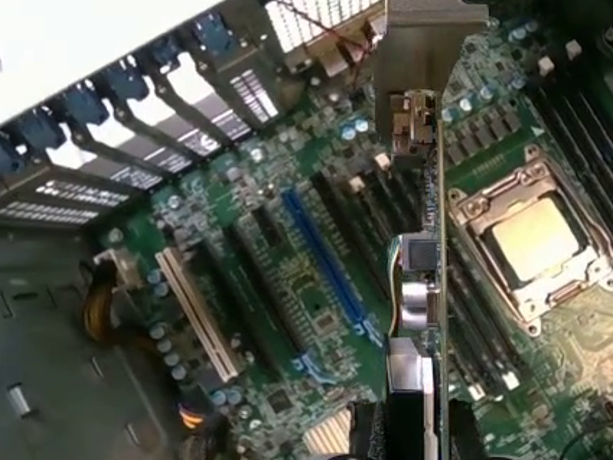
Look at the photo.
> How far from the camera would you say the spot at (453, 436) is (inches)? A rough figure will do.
That's 5 inches.
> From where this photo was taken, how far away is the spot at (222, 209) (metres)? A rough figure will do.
0.36 metres, roughly.
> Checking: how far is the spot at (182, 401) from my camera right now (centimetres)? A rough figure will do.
That's 33 centimetres.
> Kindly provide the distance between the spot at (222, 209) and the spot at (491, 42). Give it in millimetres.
Roughly 199 millimetres in a straight line.
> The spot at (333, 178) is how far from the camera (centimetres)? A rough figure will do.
The spot at (333, 178) sits about 35 centimetres away.
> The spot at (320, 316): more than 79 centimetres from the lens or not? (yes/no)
no
